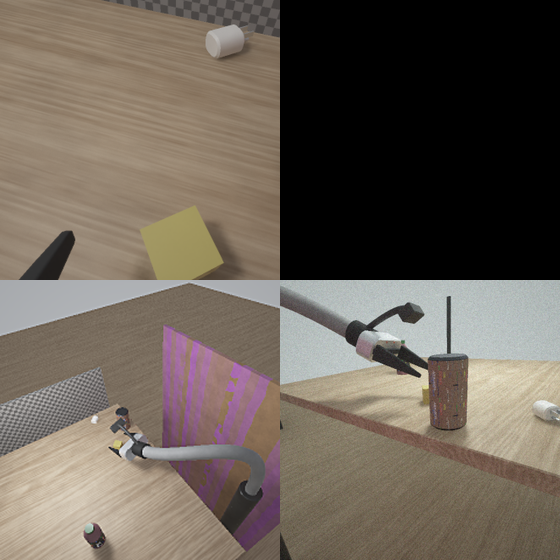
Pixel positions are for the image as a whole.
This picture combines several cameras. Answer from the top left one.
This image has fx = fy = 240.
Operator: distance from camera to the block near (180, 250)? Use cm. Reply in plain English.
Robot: The distance between the lens and the block near (180, 250) is 13.5 cm.
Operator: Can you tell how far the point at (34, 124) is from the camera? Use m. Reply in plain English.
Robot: Measured from the camera, the point at (34, 124) is 0.255 m away.
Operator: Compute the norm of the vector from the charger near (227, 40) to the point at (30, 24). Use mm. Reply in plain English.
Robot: The 3D distance between the charger near (227, 40) and the point at (30, 24) comes to 258 mm.
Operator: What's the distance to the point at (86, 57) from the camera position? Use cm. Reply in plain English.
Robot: The range from the camera to the point at (86, 57) is 31.0 cm.
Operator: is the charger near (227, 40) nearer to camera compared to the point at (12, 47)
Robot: yep
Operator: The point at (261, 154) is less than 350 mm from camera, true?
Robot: yep
